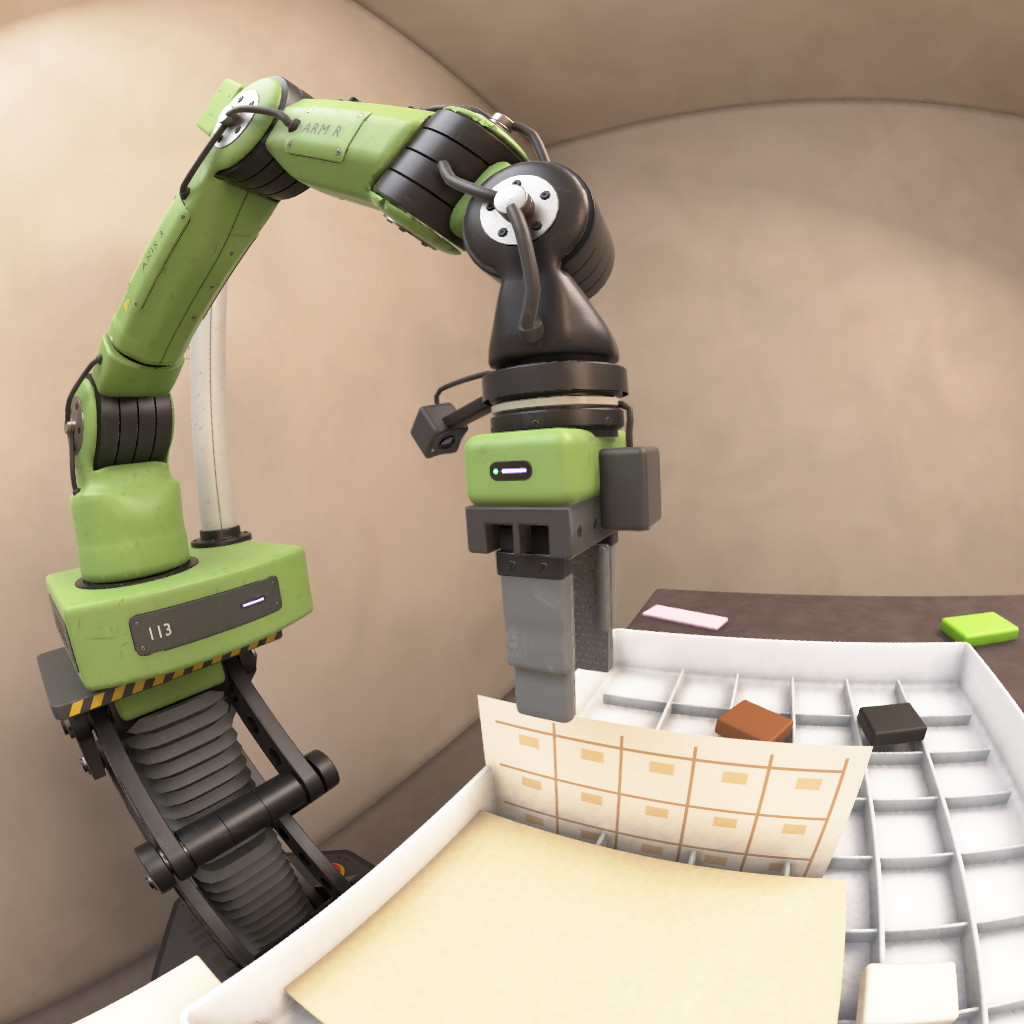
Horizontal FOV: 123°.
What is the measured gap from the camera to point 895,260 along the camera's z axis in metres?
1.42

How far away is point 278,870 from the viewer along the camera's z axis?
48.2 centimetres

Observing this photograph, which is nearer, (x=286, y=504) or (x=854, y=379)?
(x=286, y=504)

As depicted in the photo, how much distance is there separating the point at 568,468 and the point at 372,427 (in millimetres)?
1185

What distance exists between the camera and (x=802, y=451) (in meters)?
1.82

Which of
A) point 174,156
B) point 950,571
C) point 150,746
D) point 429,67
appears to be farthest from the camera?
point 950,571

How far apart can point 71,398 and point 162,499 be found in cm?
14.3

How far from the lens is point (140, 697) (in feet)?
1.19

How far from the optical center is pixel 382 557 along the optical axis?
1.31 m

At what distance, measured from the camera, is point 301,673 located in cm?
104.8

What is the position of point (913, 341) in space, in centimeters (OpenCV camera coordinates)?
(175.5, -74.5, 146.4)

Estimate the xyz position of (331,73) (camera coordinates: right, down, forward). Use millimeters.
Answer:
(-560, -1360, 953)

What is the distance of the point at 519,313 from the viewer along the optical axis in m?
0.19

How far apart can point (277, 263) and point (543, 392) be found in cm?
110.1

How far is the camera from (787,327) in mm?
1759

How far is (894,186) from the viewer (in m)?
1.32

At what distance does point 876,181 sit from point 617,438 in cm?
249.7

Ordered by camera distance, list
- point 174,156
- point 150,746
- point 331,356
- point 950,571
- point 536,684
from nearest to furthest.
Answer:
point 536,684 → point 150,746 → point 174,156 → point 331,356 → point 950,571

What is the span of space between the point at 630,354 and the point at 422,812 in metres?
2.07

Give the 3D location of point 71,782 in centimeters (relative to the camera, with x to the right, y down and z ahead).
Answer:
(-82.7, 50.8, 51.2)

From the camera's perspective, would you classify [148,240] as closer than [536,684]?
No

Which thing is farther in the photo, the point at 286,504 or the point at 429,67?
the point at 429,67

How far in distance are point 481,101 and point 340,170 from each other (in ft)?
7.45
